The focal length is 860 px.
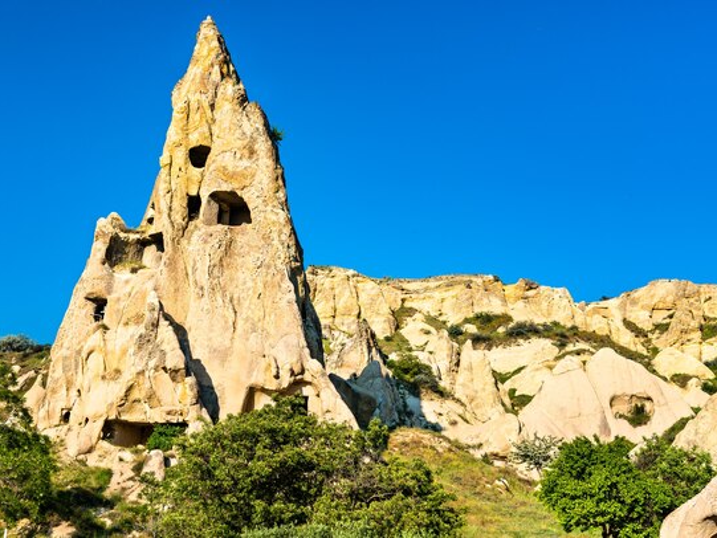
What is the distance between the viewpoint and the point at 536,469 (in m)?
44.2

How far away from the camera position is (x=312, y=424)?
83.0 feet

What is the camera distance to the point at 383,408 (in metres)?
45.5

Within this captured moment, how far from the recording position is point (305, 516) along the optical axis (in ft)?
71.9

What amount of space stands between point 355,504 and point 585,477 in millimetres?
12564

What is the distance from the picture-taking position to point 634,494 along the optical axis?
1030 inches

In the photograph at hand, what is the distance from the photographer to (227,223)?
4183cm

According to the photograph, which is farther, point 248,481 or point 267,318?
point 267,318

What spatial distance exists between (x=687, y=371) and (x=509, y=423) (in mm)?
30275

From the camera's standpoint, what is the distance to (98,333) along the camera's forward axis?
37.4 m

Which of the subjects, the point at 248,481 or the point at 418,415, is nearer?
the point at 248,481

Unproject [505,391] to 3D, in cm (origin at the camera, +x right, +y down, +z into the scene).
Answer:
(1068, 890, 6271)

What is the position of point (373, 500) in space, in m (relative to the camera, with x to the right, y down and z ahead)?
(0.38, 6.11, 22.77)

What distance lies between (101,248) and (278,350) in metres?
10.3

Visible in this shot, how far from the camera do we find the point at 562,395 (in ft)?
167

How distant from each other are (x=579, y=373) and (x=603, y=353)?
3062mm

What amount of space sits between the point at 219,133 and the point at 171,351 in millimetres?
12012

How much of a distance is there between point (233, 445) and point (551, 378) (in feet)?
109

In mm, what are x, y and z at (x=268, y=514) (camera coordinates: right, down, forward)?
(-2233, 6091, 21316)

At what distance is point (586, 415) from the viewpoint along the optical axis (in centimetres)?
5008

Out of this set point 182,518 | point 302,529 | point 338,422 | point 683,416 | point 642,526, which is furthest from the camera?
point 683,416

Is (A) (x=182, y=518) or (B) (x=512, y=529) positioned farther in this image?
(B) (x=512, y=529)

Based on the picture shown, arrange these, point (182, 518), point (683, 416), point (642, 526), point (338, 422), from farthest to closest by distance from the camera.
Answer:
point (683, 416), point (338, 422), point (642, 526), point (182, 518)
